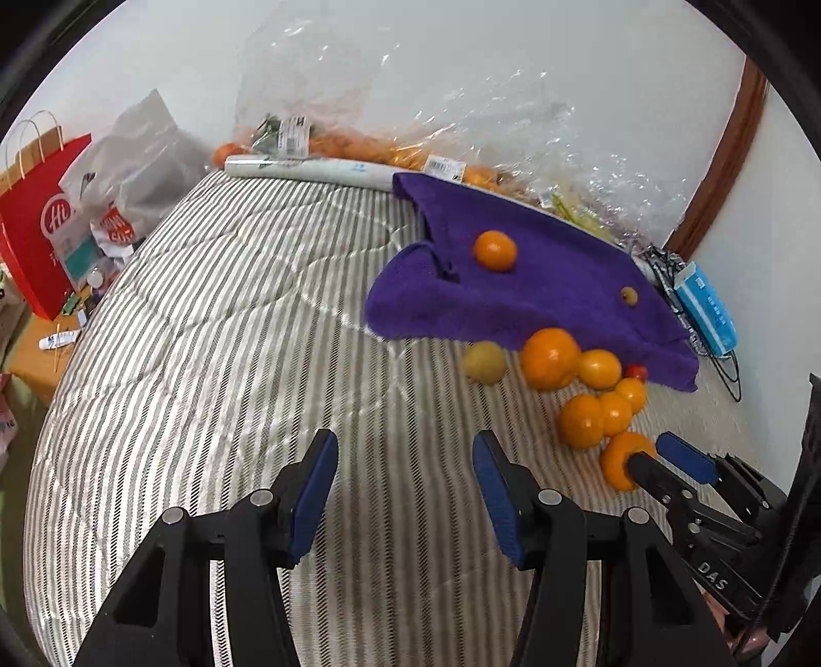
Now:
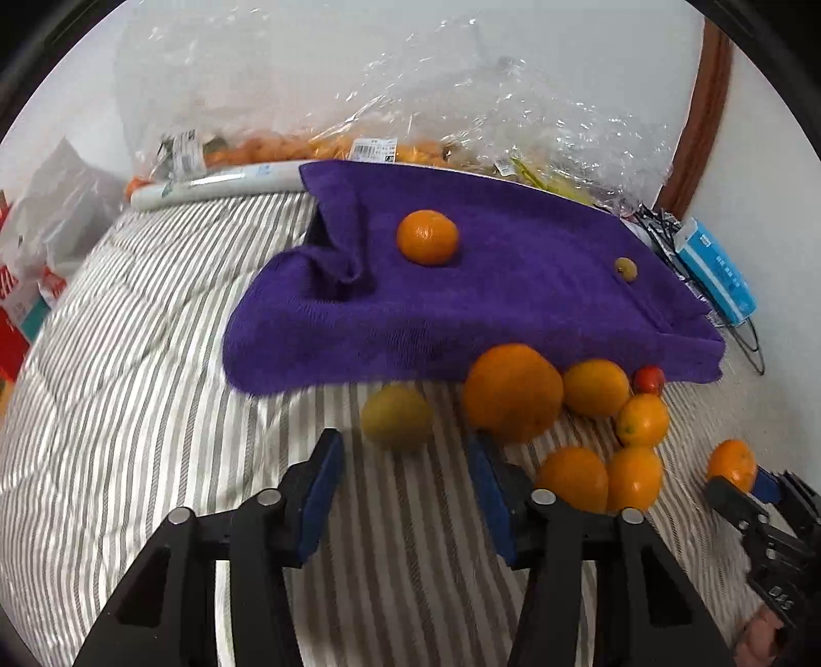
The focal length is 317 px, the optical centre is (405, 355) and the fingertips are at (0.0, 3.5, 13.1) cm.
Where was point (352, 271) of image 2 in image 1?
[451, 265]
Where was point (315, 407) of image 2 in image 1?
[428, 350]
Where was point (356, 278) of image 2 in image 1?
[454, 271]
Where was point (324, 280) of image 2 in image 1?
[439, 268]
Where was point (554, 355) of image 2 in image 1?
[579, 341]
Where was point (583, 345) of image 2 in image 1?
[595, 341]
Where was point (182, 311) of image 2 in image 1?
[308, 268]
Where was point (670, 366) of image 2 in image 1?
[654, 368]
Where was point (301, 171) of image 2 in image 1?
[397, 178]
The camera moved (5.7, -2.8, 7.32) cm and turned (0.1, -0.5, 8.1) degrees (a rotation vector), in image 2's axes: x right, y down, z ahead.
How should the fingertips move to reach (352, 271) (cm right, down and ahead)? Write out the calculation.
Match in image 1: (451, 265)
Lens distortion: small
With the camera's turn undone = (451, 265) rotated by (-0.1, 0.5, -8.1) degrees = (441, 260)
Shift in x = 441 - 352 = 89 px
Pixels from centre = 441 - 405 = 36 px
Depth = (focal length * move right - pixels from centre * move ahead) / shift = (317 * 5.7 - 36 * 7.32) / 89 = (1806.9 - 263.52) / 89 = 1543.38 / 89 = 17.3 cm
Right of the camera ~ -3.0 cm
Down from the camera ~ -4.8 cm
Offset = (right, down, depth) - fingertips = (-3.0, -4.8, 17.3) - (0.0, 3.5, 13.1) = (-3.0, -8.3, 4.2) cm
Between the fingers? no
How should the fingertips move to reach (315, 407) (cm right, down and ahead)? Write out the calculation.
Match in image 1: (428, 350)
Lens distortion: small
With the camera's turn undone = (428, 350) rotated by (-0.1, 0.5, -8.1) degrees = (430, 347)
Shift in x = 430 - 315 = 115 px
Pixels from centre = 430 - 405 = 25 px
Depth = (focal length * move right - pixels from centre * move ahead) / shift = (317 * 5.7 - 25 * 7.32) / 115 = (1806.9 - 183) / 115 = 1623.9 / 115 = 14.1 cm
Right of the camera ~ -4.2 cm
Down from the camera ~ 2.4 cm
Offset = (right, down, depth) - fingertips = (-4.2, 2.4, 14.1) - (0.0, 3.5, 13.1) = (-4.2, -1.1, 1.0) cm
Between the fingers? maybe
